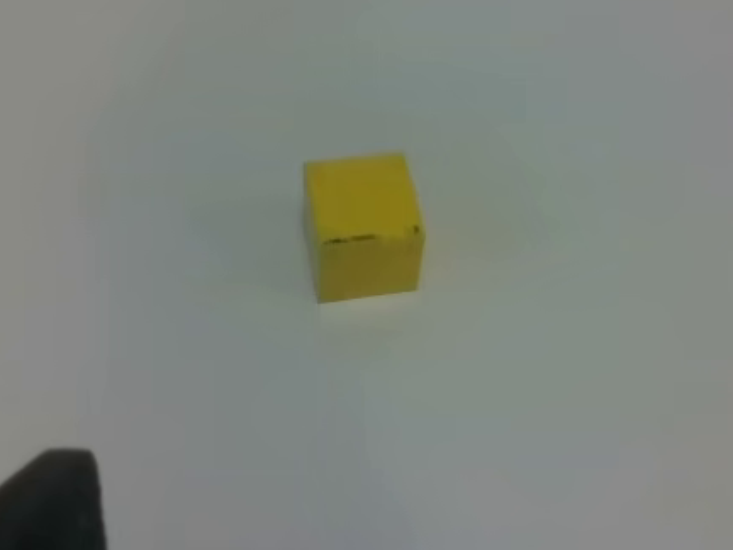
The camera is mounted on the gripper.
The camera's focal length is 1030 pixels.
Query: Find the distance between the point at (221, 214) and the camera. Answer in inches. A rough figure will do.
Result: ~17in
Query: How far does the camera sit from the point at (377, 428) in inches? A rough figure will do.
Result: ~15in
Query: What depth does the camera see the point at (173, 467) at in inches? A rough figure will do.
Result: ~14in
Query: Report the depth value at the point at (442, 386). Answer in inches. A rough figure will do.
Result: ~15in
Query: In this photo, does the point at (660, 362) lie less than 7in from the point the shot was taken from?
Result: no
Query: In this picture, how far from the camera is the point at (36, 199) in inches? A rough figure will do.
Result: ~17in
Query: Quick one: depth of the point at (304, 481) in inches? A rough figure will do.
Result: ~14in
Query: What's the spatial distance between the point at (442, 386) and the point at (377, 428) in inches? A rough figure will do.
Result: ~1in
